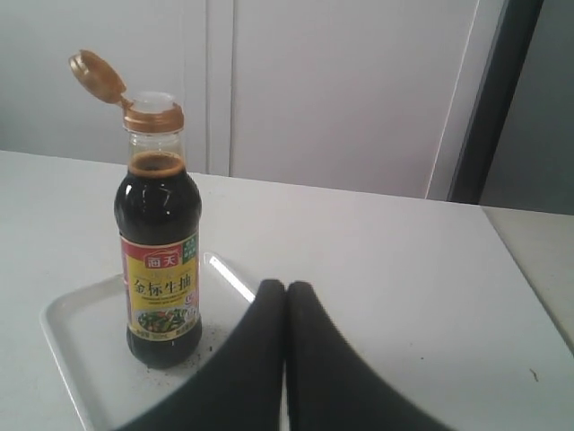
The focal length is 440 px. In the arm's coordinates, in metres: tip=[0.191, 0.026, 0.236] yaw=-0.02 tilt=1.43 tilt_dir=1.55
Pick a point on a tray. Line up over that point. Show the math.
Tray: at (81, 359)
Going straight down, the gripper lands: below the picture
Offset right in the picture: about -0.176 m
Offset up in the picture: about 0.196 m
Picture right, in the arm's axes = (cos(yaw), sin(yaw)) = (cos(-0.02), sin(-0.02)) = (1.000, -0.020)
Picture up, in the arm's axes = (-sin(yaw), cos(yaw)) = (0.020, 1.000)
Move = offset right * picture right + offset up * picture up = -0.176 * (1.000, -0.020) + 0.196 * (0.020, 1.000) = (-0.172, 0.200) m
Target = tip + move = (0.191, 0.026) + (-0.172, 0.200) = (0.019, 0.226) m
Length of the move = sqrt((-0.172)^2 + 0.200^2) = 0.264 m
Lined up already (within 0.02 m)? 0.264 >= 0.02, so no
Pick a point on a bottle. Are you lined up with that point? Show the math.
Bottle: at (160, 268)
Going straight down, the gripper lands: below the picture
Offset right in the picture: about -0.093 m
Offset up in the picture: about 0.189 m
Picture right, in the arm's axes = (cos(yaw), sin(yaw)) = (cos(-0.02), sin(-0.02)) = (1.000, -0.020)
Picture up, in the arm's axes = (-sin(yaw), cos(yaw)) = (0.020, 1.000)
Move = offset right * picture right + offset up * picture up = -0.093 * (1.000, -0.020) + 0.189 * (0.020, 1.000) = (-0.089, 0.191) m
Target = tip + move = (0.191, 0.026) + (-0.089, 0.191) = (0.102, 0.217) m
Length of the move = sqrt((-0.089)^2 + 0.191^2) = 0.211 m
Lined up (within 0.02 m)? 0.211 >= 0.02, so no
